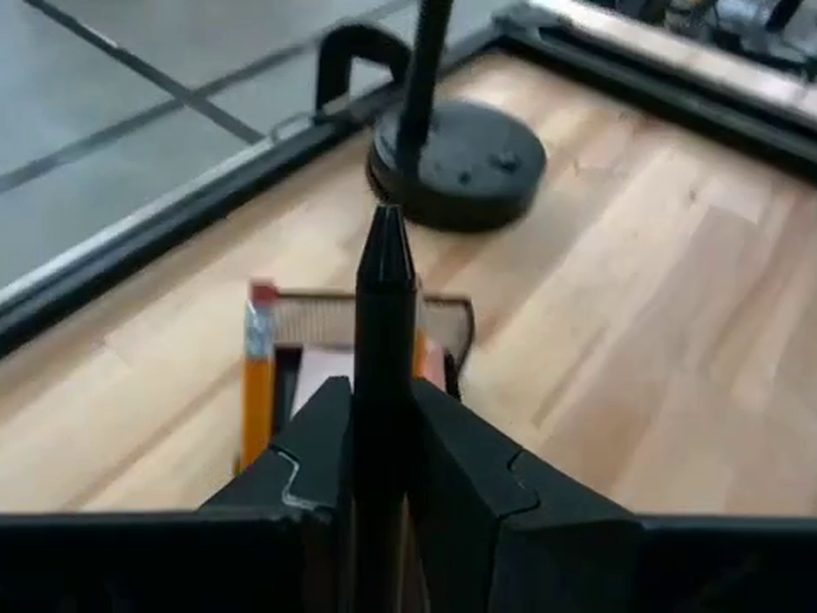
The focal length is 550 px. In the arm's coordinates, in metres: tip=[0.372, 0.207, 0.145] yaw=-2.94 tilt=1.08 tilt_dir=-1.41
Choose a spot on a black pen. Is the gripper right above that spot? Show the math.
Black pen: pixel (383, 332)
Where the gripper would land: (389, 407)
Gap right in the image: about -0.004 m
Gap up in the image: about -0.001 m
Image right, in the arm's axes = (cos(yaw), sin(yaw)) = (cos(-2.94), sin(-2.94)) = (-0.980, -0.200)
Image up, in the arm's axes = (-sin(yaw), cos(yaw)) = (0.200, -0.980)
Move = gap right * image right + gap up * image up = -0.004 * (-0.980, -0.200) + (-0.001) * (0.200, -0.980) = (0.004, 0.002) m
Goal = tip + move = (0.372, 0.207) + (0.004, 0.002) = (0.376, 0.209) m
Length of the move = sqrt(0.004^2 + 0.002^2) = 0.004 m
Lined up (within 0.02 m)? 0.004 < 0.02, so yes
